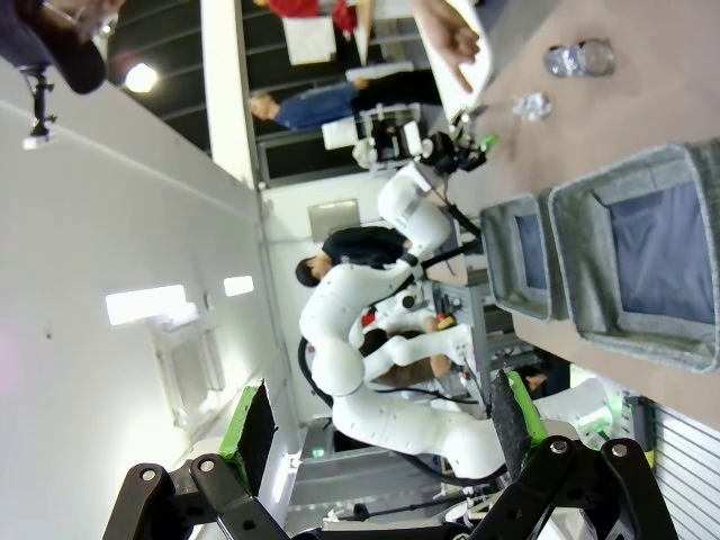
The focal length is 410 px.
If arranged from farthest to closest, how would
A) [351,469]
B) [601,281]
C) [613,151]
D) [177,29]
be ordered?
[177,29] → [351,469] → [601,281] → [613,151]

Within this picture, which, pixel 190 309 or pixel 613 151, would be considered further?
pixel 190 309

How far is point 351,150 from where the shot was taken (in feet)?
20.008

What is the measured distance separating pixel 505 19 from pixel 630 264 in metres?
2.242

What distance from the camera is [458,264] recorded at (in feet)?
6.258

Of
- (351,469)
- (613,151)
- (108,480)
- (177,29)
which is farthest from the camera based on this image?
(177,29)

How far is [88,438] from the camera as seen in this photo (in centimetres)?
162.5

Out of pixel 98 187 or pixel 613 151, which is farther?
pixel 98 187

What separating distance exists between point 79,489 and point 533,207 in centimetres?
210.5

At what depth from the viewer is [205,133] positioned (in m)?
5.541

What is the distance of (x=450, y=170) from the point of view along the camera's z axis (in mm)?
873

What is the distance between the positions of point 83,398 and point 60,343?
30.6cm

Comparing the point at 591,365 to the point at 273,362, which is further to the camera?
the point at 273,362

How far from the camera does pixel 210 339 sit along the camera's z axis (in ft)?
11.424

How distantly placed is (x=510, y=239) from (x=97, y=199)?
2284 millimetres

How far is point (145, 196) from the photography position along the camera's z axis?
2.716 meters

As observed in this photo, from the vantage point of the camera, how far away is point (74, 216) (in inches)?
73.14

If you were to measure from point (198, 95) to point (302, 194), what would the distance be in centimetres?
225.1

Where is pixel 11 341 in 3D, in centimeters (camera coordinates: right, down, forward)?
(-144.1, 25.4, 126.6)

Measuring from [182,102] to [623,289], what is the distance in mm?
6405

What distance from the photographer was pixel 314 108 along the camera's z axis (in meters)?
3.011

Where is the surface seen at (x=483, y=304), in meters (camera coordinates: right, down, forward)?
(0.602, 0.114, 1.920)

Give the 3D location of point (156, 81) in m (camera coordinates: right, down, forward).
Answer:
(-3.125, -3.097, 5.377)
